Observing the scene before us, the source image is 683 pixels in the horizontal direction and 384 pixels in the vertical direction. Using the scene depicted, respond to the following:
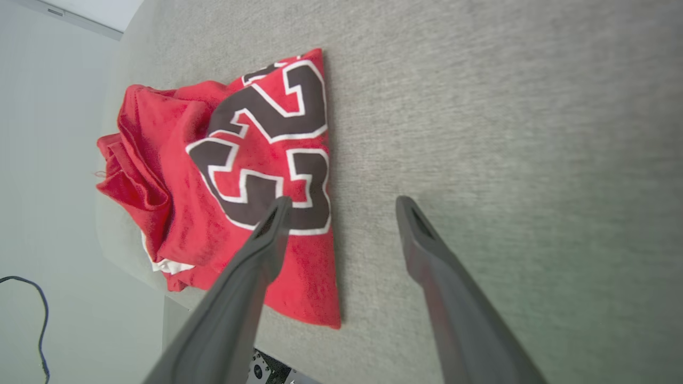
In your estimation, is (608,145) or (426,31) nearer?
(608,145)

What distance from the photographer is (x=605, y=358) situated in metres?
0.079

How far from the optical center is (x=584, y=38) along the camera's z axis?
0.269ft

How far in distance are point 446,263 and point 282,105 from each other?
10.7cm

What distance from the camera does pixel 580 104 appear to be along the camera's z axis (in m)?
0.083

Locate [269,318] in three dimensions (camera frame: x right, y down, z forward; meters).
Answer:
(-0.048, 0.088, 0.176)

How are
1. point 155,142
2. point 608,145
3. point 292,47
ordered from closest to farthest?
point 608,145 → point 292,47 → point 155,142

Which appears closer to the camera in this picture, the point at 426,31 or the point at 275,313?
the point at 426,31

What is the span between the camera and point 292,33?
0.161 m

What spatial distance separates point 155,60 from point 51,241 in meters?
0.877

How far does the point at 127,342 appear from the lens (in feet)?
3.171

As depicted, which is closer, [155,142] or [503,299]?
[503,299]

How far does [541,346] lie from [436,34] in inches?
5.05

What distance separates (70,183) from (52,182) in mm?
43

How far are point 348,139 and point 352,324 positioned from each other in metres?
0.097

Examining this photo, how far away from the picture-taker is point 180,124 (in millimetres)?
176

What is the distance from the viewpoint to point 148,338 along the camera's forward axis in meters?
1.025

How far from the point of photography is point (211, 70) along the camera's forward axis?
21.9cm

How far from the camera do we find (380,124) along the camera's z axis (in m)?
0.123

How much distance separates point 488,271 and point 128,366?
1.414m

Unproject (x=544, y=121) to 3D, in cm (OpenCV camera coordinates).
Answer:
(7.1, -2.4, 8.8)

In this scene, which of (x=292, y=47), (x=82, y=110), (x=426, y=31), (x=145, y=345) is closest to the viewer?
(x=426, y=31)

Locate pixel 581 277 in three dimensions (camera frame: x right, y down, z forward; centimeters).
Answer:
(8.1, 3.0, 8.3)
